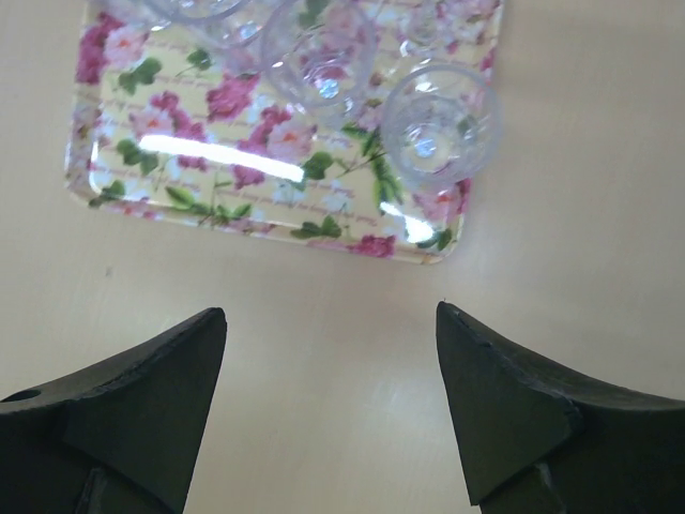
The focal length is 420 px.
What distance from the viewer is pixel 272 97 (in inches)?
12.06

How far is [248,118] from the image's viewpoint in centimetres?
30.9

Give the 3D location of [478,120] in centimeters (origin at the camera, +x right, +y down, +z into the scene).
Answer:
(9.2, -9.6, 29.0)

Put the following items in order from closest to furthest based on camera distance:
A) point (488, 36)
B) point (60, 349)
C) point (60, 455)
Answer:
point (60, 455), point (488, 36), point (60, 349)

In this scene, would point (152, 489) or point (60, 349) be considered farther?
point (60, 349)

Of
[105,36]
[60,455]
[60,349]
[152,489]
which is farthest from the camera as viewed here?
[60,349]

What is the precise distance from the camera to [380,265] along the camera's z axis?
12.16 inches

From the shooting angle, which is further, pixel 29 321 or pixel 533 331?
pixel 29 321

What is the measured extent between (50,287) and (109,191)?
0.095 metres

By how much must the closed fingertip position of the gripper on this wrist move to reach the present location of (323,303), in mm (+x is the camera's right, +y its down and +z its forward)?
(-10, 13, 166)

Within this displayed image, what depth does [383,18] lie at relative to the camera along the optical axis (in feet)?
0.967

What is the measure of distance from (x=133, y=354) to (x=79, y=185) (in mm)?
280

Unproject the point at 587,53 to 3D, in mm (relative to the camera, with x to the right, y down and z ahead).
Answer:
(166, -141, 286)

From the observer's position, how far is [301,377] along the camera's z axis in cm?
32.0

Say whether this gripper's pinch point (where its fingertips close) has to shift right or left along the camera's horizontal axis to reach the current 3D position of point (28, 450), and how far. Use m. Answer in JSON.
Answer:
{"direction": "left", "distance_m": 0.038}

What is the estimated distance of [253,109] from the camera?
0.308m

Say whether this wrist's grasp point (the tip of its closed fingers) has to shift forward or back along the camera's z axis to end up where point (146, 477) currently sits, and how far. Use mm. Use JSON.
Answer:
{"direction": "back", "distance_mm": 60}

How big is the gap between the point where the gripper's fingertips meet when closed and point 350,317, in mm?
167

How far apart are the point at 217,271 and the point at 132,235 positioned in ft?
0.246

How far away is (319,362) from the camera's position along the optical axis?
31.8 centimetres

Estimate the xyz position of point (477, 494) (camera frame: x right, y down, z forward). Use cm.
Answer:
(3.3, 5.8, 10.4)

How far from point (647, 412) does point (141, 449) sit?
9.0 centimetres

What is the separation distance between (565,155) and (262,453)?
313 mm

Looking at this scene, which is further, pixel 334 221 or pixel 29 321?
pixel 29 321

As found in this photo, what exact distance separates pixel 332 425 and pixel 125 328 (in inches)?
7.09

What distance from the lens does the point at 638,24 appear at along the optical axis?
0.924 feet

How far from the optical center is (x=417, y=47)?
0.962 feet
